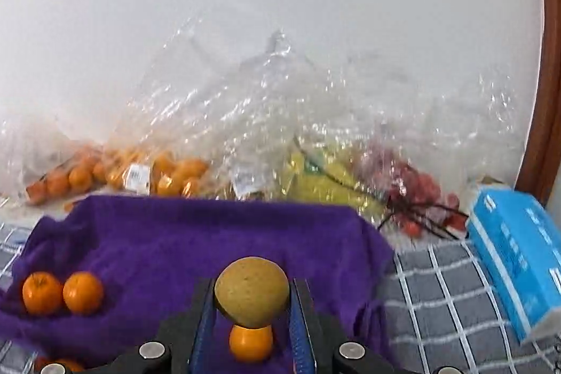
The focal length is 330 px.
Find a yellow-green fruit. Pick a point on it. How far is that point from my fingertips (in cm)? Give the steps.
Where the fingertips would meet: pixel (254, 295), depth ≈ 12.9 cm
Yellow-green fruit: pixel (252, 290), depth ≈ 10.9 cm
Ahead = object depth - fingertip depth = 10.9 - 12.9 = -2.0 cm
Right of the fingertips ≈ -0.1 cm
Down from the fingertips ≈ -0.8 cm
Straight-line distance = sqrt(ahead^2 + right^2 + down^2) = sqrt((-2.0)^2 + (-0.1)^2 + (-0.8)^2) = 2.2 cm
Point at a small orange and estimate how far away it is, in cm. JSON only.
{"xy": [42, 290], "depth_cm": 25.4}
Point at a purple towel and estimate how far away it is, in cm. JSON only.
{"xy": [149, 249], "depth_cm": 34.8}
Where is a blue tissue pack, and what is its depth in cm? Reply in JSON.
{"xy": [526, 242], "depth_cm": 21.8}
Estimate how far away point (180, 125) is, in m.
0.43
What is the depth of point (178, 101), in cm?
42.5
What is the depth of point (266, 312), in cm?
10.8
